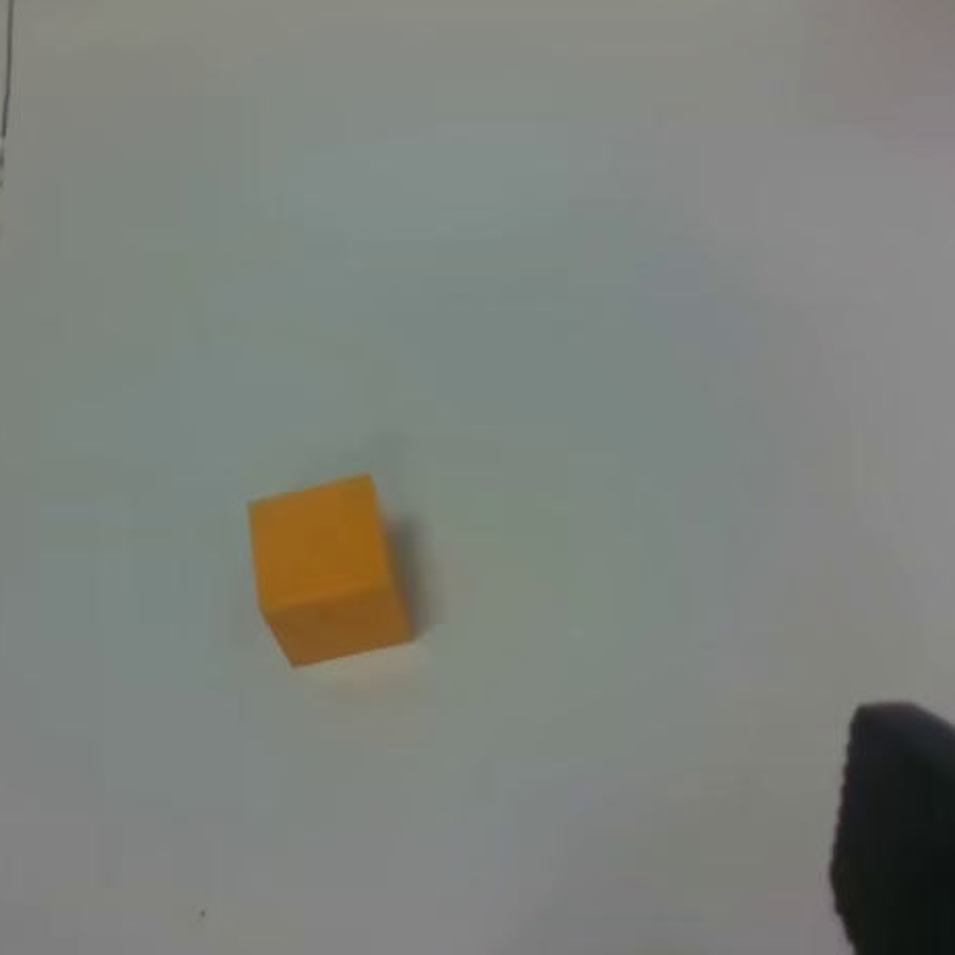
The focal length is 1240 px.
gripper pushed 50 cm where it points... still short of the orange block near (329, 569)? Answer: No.
